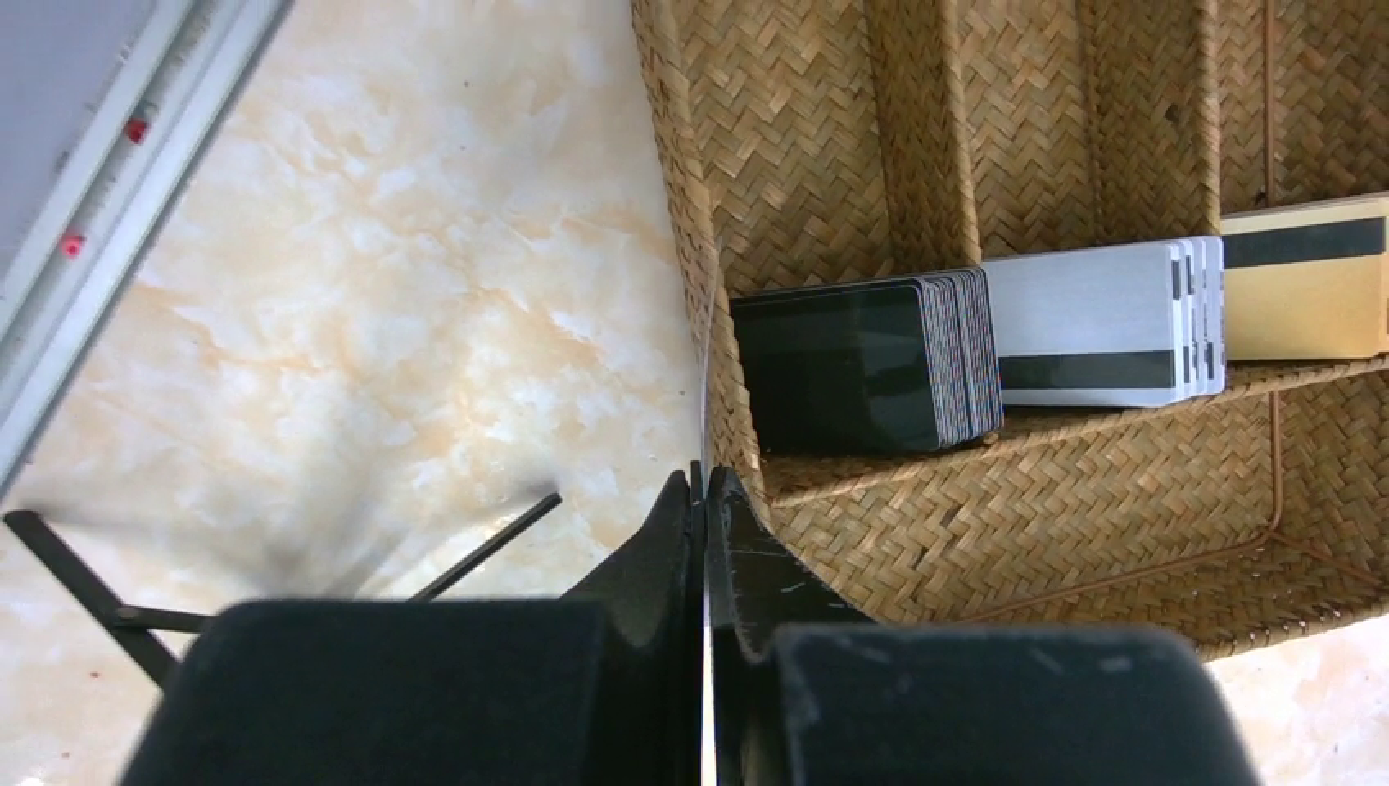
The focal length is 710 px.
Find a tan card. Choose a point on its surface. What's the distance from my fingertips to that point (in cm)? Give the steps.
Where the fingertips would meet: pixel (706, 485), depth ≈ 14.9 cm
Tan card: pixel (1301, 274), depth ≈ 25.1 cm
Forward = object depth - fingertip depth = 25.1 - 14.9 = 10.2 cm
Right of the fingertips ≈ 21.4 cm
Down from the fingertips ≈ -6.2 cm
Straight-line distance = √(forward² + right² + down²) = √(10.2² + 21.4² + (-6.2)²) = 24.5 cm
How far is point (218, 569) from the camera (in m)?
0.266
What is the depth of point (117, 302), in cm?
24.4
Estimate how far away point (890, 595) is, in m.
0.308
